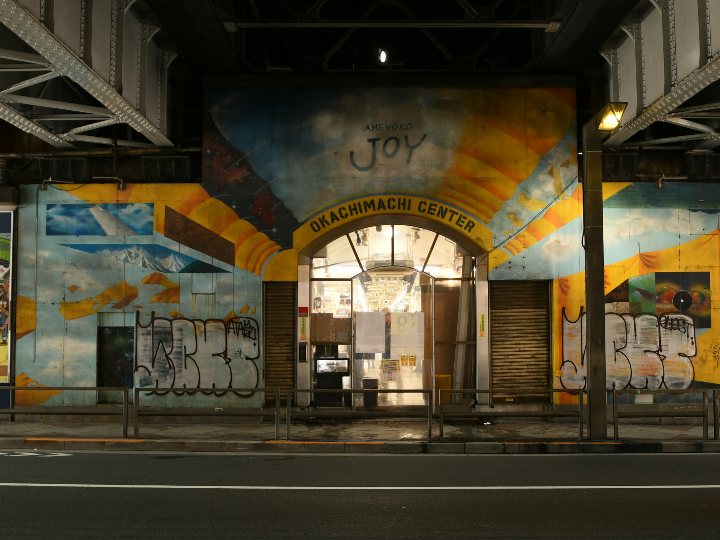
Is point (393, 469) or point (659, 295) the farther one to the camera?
point (659, 295)

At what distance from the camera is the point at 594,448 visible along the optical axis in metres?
12.0

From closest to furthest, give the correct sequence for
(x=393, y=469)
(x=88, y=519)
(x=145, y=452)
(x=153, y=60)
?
(x=88, y=519), (x=393, y=469), (x=145, y=452), (x=153, y=60)

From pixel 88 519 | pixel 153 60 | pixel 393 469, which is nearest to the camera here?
pixel 88 519

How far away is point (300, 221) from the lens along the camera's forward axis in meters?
16.1

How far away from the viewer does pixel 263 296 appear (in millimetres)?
15989

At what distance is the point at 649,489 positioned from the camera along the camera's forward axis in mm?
8547

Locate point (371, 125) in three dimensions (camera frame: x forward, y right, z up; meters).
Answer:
(16.06, 0.28, 3.37)

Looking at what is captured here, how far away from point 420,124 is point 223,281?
582 cm

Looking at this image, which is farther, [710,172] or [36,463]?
[710,172]

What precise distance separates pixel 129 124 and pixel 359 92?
512 cm

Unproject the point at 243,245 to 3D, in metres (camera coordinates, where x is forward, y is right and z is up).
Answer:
(16.08, -2.66, 0.58)

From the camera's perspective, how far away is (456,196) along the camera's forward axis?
16.0 meters

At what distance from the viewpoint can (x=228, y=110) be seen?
16.2 metres

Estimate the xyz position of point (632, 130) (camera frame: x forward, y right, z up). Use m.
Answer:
(14.29, 5.73, 2.93)

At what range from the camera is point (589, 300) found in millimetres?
12660

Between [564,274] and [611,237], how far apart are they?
4.70ft

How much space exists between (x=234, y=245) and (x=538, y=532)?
10941 mm

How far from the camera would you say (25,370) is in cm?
1633

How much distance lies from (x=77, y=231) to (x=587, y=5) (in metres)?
12.1

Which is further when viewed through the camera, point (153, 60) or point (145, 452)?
point (153, 60)

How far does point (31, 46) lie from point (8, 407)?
949 cm

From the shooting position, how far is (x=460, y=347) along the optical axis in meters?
16.2
